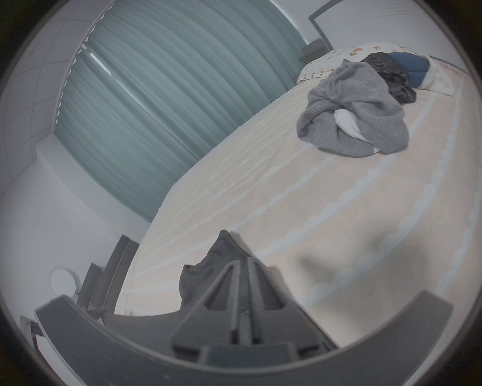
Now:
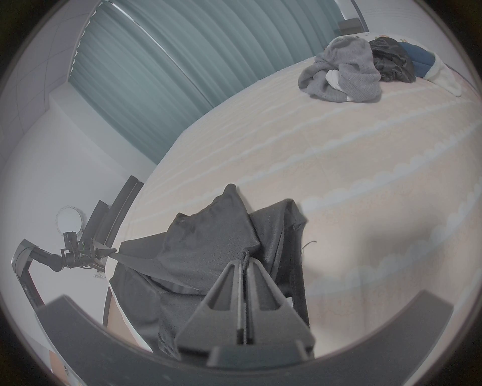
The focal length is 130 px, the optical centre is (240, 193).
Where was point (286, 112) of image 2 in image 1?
[298, 179]
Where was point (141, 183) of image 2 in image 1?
[135, 242]
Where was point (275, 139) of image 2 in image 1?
[301, 236]
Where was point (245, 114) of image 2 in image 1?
[238, 177]
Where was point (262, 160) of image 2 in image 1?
[294, 278]
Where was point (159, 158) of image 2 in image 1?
[149, 214]
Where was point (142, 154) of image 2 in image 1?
[132, 211]
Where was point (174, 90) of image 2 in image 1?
[157, 145]
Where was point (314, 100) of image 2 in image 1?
[328, 156]
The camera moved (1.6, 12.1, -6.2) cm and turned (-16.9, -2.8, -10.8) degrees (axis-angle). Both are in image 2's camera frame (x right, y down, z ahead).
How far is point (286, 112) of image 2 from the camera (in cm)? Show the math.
Match in image 1: (298, 179)
Lens distortion: too large to triangulate
Depth ≈ 26.2 cm
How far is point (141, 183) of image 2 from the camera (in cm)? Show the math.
Match in image 1: (135, 242)
Lens distortion: too large to triangulate
Depth ≈ 193.3 cm
